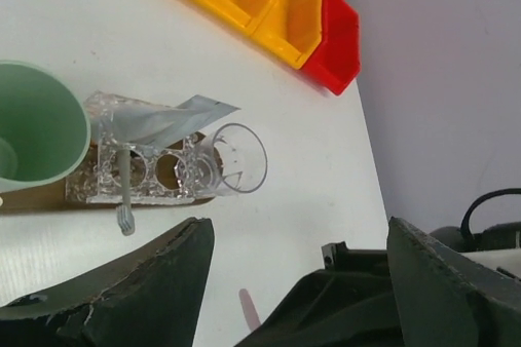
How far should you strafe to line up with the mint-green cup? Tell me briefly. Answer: Close to 23.6 cm left.
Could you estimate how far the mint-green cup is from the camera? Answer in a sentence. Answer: The depth is 34.6 cm.
